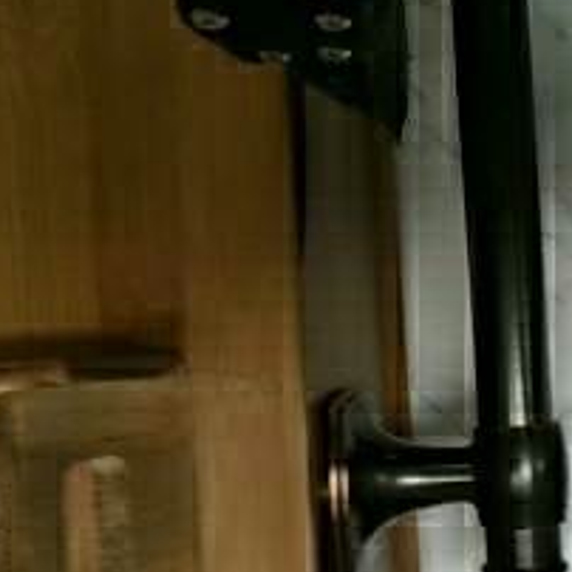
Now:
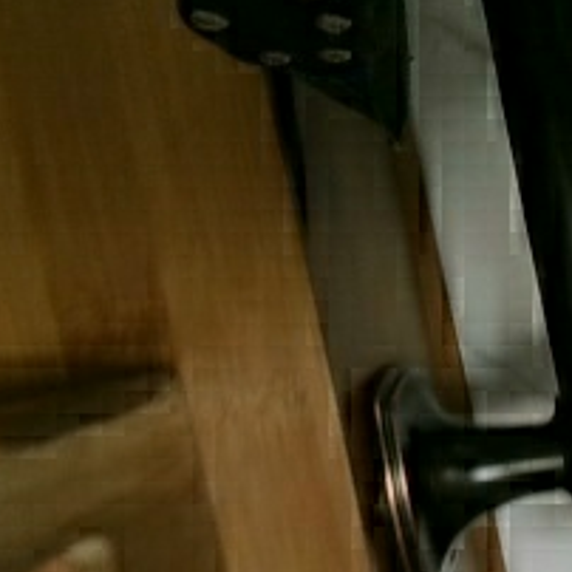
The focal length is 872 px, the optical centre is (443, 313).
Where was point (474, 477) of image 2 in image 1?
[401, 481]
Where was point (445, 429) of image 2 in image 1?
[385, 442]
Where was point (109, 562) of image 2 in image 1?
[123, 475]
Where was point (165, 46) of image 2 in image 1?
[219, 121]
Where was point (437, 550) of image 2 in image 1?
[363, 533]
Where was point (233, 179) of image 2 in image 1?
[252, 222]
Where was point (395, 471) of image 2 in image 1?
[339, 465]
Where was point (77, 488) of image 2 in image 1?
[111, 418]
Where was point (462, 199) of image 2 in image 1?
[428, 271]
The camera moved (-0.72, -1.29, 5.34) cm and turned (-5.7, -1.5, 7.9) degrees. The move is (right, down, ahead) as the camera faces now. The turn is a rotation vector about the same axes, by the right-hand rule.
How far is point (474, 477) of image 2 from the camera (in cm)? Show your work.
Same point in image 1: (401, 481)
Lens distortion: small
Corrected for the turn = (401, 481) rotated by (5.7, 1.5, -7.9) degrees = (441, 395)
Disparity in y = 395 - 477 = -82 px
Pixels from centre = 395 - 313 = 82 px
Depth = (focal length * move down - pixels from centre * move ahead) / disparity = (872 * (-1.29) - 82 * 5.34) / (-82) = (-1124.88 - 437.88) / (-82) = -1562.76 / (-82) = 19.1 cm
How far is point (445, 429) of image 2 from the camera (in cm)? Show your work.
Same point in image 1: (385, 442)
Lens distortion: small
Corrected for the turn = (385, 442) rotated by (5.7, 1.5, -7.9) degrees = (420, 360)
Disparity in y = 360 - 429 = -69 px
Pixels from centre = 360 - 313 = 47 px
Depth = (focal length * move down - pixels from centre * move ahead) / disparity = (872 * (-1.29) - 47 * 5.34) / (-69) = (-1124.88 - 250.98) / (-69) = -1375.86 / (-69) = 19.9 cm
